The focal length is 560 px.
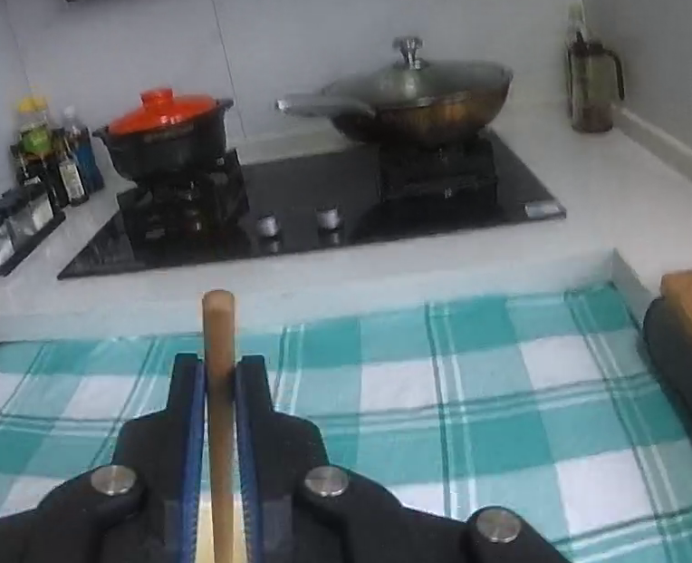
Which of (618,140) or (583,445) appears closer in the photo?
(583,445)

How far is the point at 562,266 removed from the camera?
646mm

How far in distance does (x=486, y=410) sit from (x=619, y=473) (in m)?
0.150

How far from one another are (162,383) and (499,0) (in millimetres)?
953

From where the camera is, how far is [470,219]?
2.447ft

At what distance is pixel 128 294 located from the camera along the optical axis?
710 mm

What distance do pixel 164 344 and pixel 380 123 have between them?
0.416 metres

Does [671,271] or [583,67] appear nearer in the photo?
[671,271]

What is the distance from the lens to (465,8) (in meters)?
1.018

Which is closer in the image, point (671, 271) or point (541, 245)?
point (671, 271)

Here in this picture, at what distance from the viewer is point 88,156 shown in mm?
1104

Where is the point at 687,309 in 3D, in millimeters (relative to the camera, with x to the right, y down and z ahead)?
(337, 36, 469)

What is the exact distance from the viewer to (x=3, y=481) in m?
0.480

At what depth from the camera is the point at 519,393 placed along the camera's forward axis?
0.533 meters

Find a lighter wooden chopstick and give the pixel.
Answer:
[219, 348]

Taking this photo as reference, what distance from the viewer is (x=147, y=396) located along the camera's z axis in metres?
0.599

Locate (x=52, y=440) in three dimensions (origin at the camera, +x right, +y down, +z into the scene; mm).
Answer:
(-313, 185, 537)

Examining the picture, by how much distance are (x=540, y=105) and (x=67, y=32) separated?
41.31 inches
